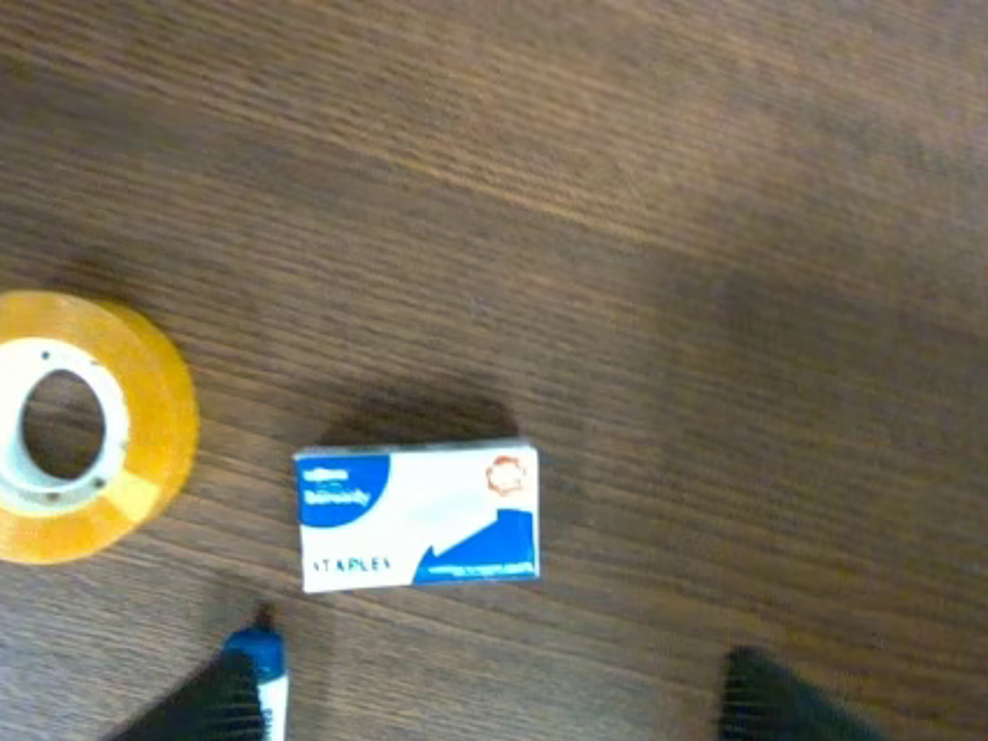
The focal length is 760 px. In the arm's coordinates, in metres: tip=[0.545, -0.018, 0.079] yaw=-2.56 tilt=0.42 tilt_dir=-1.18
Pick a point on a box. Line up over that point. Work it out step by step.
Box: at (419, 514)
Where the gripper would land: (469, 560)
Gap right in the image ≈ -0.011 m
Gap up in the image ≈ 0.009 m
Image right, in the arm's axes = (cos(yaw), sin(yaw)) = (cos(-2.56), sin(-2.56)) = (-0.836, -0.549)
Image up, in the arm's axes = (-sin(yaw), cos(yaw)) = (0.549, -0.836)
Move = gap right · image right + gap up · image up = -0.011 · (-0.836, -0.549) + 0.009 · (0.549, -0.836) = (0.014, -0.001) m
Goal = tip + move = (0.545, -0.018) + (0.014, -0.001) = (0.559, -0.019) m
Distance to move = √(0.014² + (-0.001)²) = 0.014 m
Lined up already (within 0.02 m)? 0.014 < 0.02, so yes
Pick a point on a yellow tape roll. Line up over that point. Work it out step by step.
Yellow tape roll: at (31, 519)
Where the gripper would land: (469, 560)
Gap right in the image ≈ -0.090 m
Gap up in the image ≈ 0.009 m
Image right, in the arm's axes = (cos(yaw), sin(yaw)) = (cos(-2.56), sin(-2.56)) = (-0.836, -0.549)
Image up, in the arm's axes = (-sin(yaw), cos(yaw)) = (0.549, -0.836)
Move = gap right · image right + gap up · image up = -0.090 · (-0.836, -0.549) + 0.009 · (0.549, -0.836) = (0.080, 0.042) m
Goal = tip + move = (0.545, -0.018) + (0.080, 0.042) = (0.625, 0.024) m
Distance to move = √(0.080² + 0.042²) = 0.090 m
Lined up already (within 0.02 m)? 0.090 ≥ 0.02, so no
